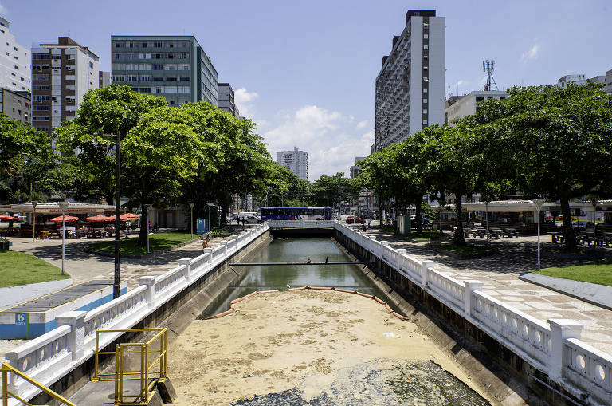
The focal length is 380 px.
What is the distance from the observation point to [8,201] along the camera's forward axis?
60.0 meters

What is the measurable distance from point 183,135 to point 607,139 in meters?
22.5

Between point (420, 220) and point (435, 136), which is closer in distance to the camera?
point (435, 136)

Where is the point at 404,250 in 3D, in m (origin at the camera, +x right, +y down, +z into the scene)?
(4.89, 2.38, 18.86)

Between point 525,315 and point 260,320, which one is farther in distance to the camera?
point 260,320

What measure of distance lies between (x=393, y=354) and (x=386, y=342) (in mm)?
985

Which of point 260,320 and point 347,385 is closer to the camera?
point 347,385

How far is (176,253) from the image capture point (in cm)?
2647

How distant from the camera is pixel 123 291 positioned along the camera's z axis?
40.7 feet

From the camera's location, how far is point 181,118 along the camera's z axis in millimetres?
26094

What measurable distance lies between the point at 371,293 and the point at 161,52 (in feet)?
253

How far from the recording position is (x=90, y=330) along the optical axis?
28.7 ft

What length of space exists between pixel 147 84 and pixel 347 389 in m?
83.6

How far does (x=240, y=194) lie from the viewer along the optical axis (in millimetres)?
49031

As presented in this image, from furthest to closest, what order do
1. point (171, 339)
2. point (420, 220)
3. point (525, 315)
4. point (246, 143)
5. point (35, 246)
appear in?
point (246, 143), point (420, 220), point (35, 246), point (171, 339), point (525, 315)

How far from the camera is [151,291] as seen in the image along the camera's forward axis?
12461mm

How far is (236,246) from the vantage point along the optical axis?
29125 mm

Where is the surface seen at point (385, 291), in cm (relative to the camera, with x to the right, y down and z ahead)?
(435, 485, 2078)

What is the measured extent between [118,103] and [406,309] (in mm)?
22149

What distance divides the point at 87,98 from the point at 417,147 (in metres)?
26.4

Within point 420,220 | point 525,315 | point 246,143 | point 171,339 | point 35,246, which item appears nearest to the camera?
point 525,315

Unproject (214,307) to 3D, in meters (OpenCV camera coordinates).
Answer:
(-4.47, 5.12, 18.59)

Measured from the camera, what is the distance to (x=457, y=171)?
26.0 metres
